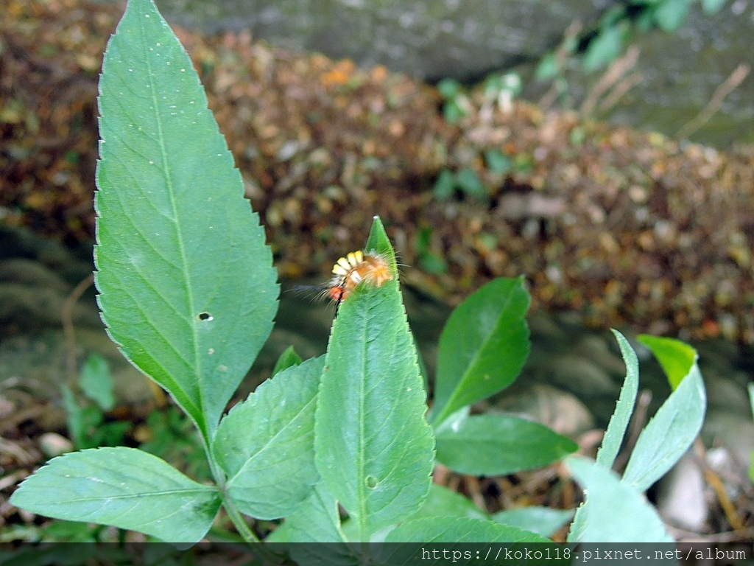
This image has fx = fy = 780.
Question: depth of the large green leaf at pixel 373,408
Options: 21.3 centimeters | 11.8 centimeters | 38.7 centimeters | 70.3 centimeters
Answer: 21.3 centimeters

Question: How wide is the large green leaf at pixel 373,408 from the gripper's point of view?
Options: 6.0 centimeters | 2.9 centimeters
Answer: 2.9 centimeters

